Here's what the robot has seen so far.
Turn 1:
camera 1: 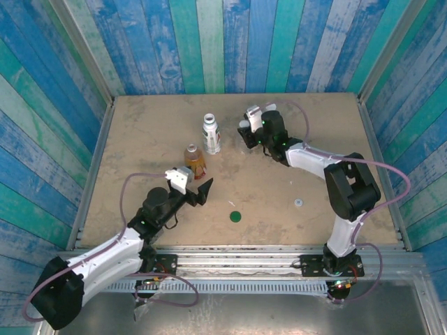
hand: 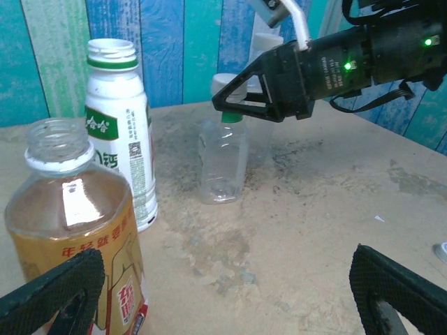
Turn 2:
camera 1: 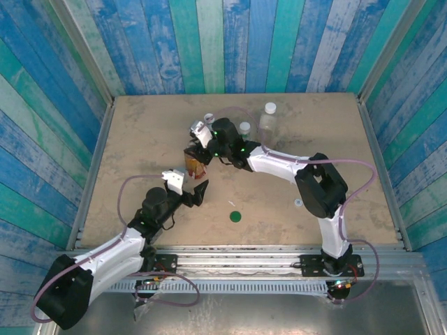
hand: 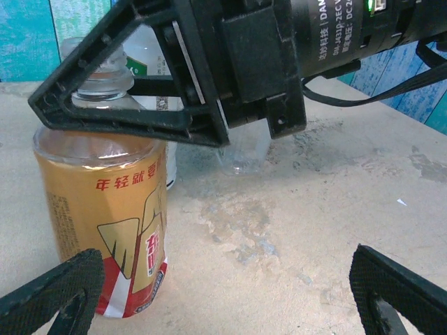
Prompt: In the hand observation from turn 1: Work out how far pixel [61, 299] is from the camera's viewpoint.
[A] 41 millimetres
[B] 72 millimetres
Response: [B] 72 millimetres

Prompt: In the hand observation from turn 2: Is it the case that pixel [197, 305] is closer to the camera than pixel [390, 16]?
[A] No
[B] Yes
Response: [A] No

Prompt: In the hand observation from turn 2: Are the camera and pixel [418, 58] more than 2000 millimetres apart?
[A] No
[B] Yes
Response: [A] No

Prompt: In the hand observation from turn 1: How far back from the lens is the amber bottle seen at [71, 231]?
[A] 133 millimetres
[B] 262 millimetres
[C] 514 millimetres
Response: [A] 133 millimetres

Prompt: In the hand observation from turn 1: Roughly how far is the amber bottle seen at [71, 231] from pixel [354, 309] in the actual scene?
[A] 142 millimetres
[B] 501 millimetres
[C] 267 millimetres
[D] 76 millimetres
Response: [C] 267 millimetres

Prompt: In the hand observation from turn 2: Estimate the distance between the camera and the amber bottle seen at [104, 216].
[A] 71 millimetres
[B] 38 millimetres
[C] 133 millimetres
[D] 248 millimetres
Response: [C] 133 millimetres

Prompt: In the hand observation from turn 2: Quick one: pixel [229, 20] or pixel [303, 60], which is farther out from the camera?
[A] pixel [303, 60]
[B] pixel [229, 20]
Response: [A] pixel [303, 60]

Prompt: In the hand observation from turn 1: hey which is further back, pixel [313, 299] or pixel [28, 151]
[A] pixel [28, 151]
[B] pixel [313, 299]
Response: [B] pixel [313, 299]

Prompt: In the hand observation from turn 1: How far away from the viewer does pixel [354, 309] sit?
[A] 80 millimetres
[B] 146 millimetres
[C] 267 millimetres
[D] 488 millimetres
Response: [C] 267 millimetres

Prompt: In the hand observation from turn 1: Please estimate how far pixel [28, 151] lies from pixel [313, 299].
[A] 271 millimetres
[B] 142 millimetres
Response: [A] 271 millimetres

